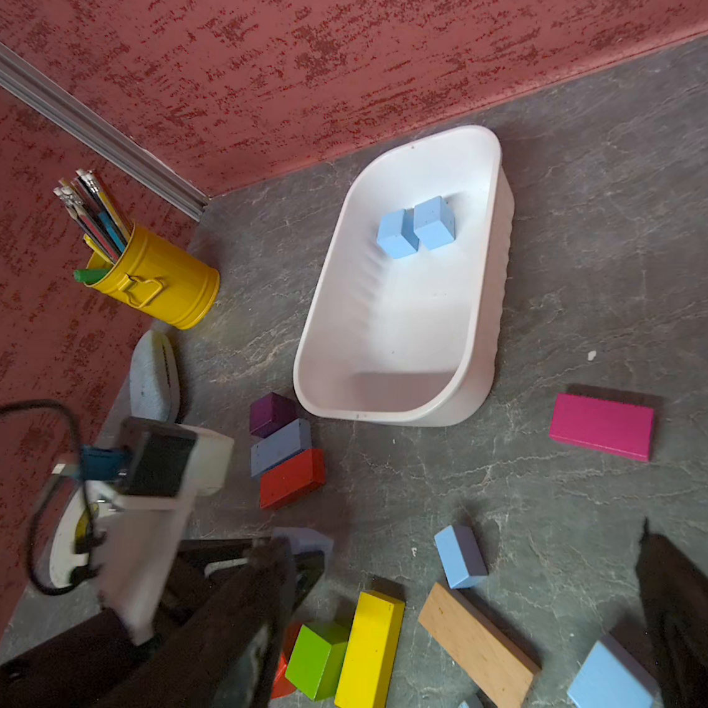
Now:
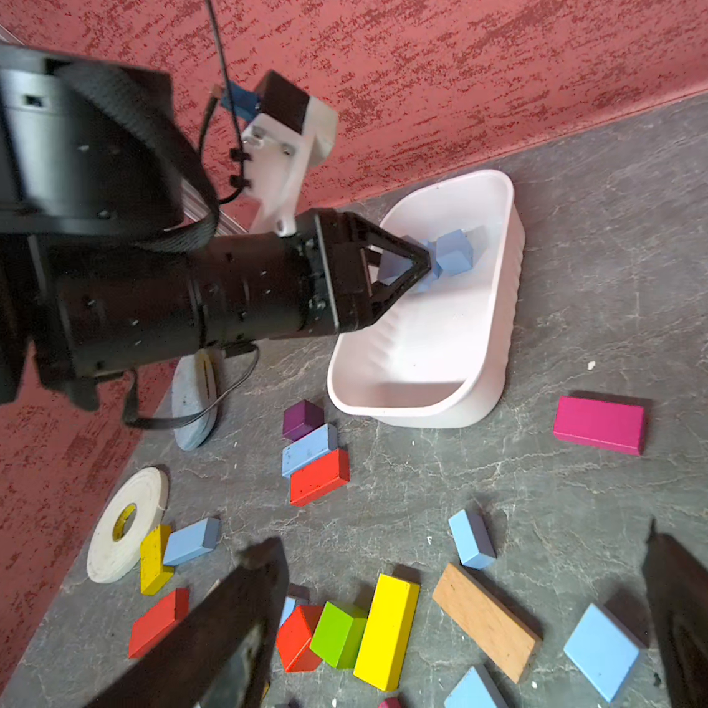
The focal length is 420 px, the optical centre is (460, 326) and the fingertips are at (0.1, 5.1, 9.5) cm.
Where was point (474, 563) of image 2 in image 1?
[464, 584]
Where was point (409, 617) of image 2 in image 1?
[394, 639]
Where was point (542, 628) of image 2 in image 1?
[540, 656]
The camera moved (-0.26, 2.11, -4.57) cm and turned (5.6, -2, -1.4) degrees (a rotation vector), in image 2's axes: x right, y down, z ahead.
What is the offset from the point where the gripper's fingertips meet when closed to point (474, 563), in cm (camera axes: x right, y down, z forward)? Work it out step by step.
In image 1: (464, 584)
Lens distortion: small
Corrected for the turn = (464, 584) rotated by (-5.6, 2, 1.4) degrees = (472, 645)
Disparity in y = 645 - 563 = 82 px
Pixels from centre = 645 - 326 = 319 px
Depth = (focal length × move down - pixels from centre × move ahead) / disparity = (420 × 2.11 - 319 × (-4.57)) / 82 = (886.2 - (-1457.83)) / 82 = 2344.03 / 82 = 28.6 cm
Right of the camera ≈ 1.0 cm
Down from the camera ≈ 15.0 cm
Offset = (right, down, depth) - fingertips = (1.0, 15.0, 28.6) - (0.1, 5.1, 9.5) = (0.9, 9.9, 19.1) cm
Would the fingertips close on that exact spot? no
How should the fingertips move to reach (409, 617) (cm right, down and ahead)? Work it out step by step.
In image 1: (394, 639)
Lens distortion: small
Corrected for the turn = (394, 639) rotated by (-5.6, 2, 1.4) degrees = (395, 704)
Disparity in y = 704 - 617 = 87 px
Pixels from centre = 704 - 326 = 378 px
Depth = (focal length × move down - pixels from centre × move ahead) / disparity = (420 × 2.11 - 378 × (-4.57)) / 87 = (886.2 - (-1727.46)) / 87 = 2613.66 / 87 = 30.0 cm
Right of the camera ≈ -3.6 cm
Down from the camera ≈ 19.4 cm
Offset = (right, down, depth) - fingertips = (-3.6, 19.4, 30.0) - (0.1, 5.1, 9.5) = (-3.7, 14.3, 20.5) cm
Would the fingertips close on that exact spot? no
